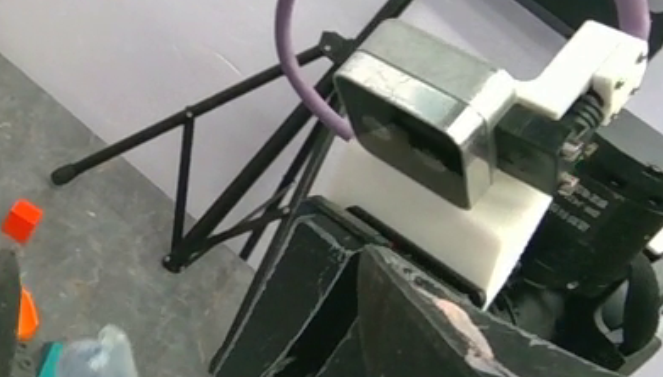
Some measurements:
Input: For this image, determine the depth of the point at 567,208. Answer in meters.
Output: 0.258
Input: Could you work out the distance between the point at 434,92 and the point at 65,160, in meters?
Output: 0.676
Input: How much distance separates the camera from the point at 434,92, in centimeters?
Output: 19.0
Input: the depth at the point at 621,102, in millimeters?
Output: 201
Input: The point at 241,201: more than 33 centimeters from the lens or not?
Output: Yes.
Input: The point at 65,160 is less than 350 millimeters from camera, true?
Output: No.
